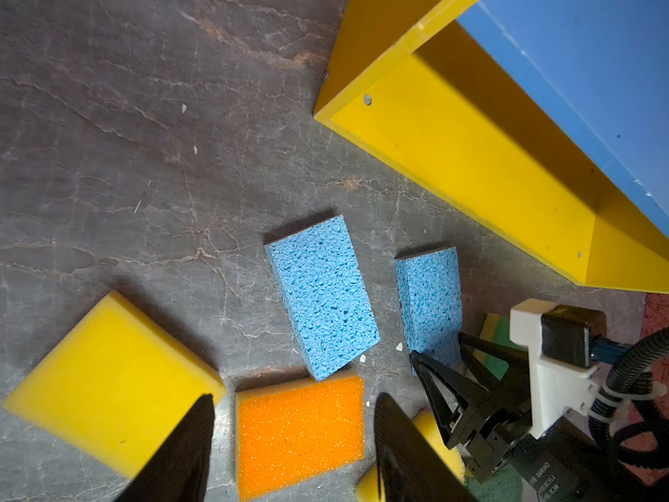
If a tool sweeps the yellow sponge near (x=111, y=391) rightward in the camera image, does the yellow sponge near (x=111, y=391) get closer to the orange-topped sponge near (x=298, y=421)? Yes.
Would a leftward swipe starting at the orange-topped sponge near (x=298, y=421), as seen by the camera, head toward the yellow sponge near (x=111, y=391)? Yes.
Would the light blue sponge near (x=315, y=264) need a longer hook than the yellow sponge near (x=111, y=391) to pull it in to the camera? Yes.
